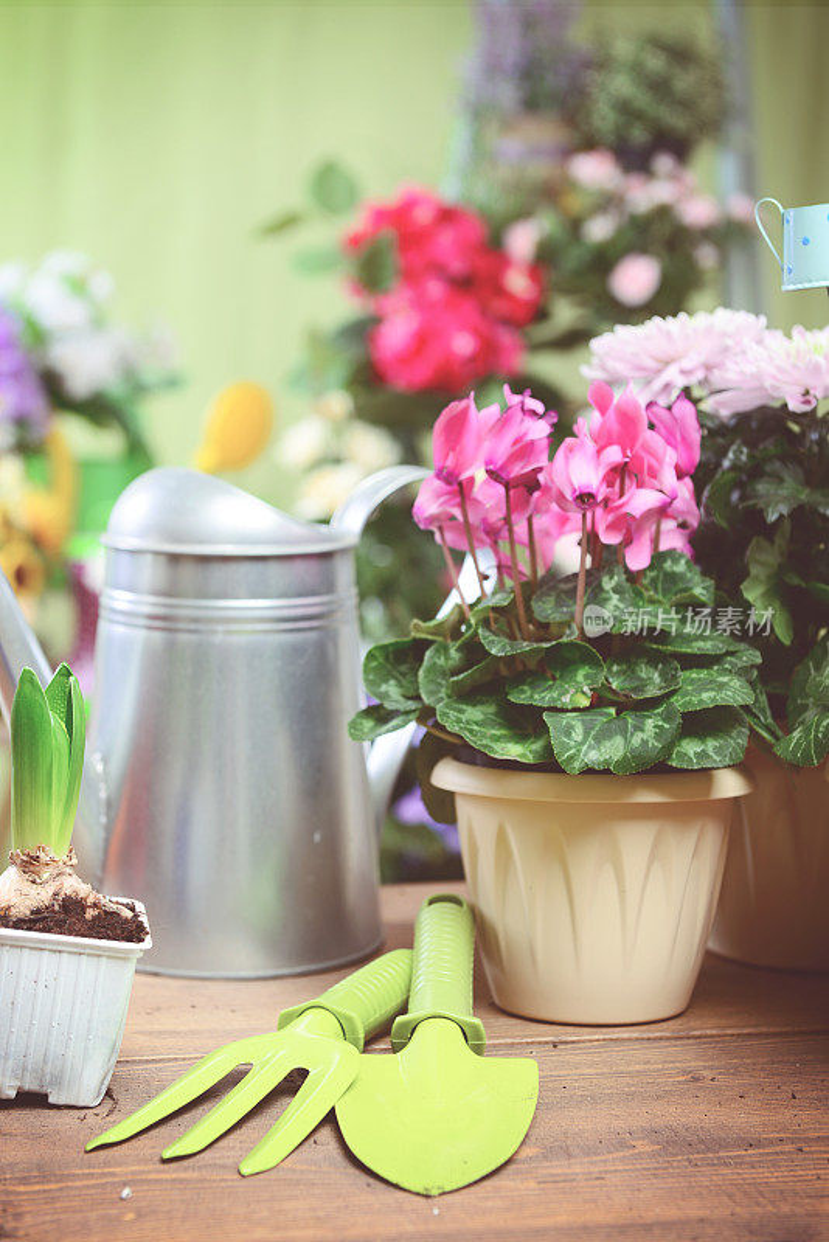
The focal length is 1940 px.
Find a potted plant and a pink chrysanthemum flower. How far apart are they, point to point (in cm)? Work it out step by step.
Potted plant: at (575, 705), depth ≈ 84.0 cm
Pink chrysanthemum flower: at (671, 351), depth ≈ 92.4 cm
Gap in the image plane ≈ 17.3 cm
Depth gap = 92.4 − 84.0 = 8.4 cm
Total distance = √(gap in the image plane² + depth gap²) = √(17.3² + 8.4²) = 19.2 cm
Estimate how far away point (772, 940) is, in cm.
96.1
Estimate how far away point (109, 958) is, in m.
0.784
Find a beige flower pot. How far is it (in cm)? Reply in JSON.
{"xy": [593, 887], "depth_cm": 86.0}
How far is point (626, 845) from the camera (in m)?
0.855
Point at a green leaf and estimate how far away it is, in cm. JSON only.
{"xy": [75, 756], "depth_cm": 81.6}
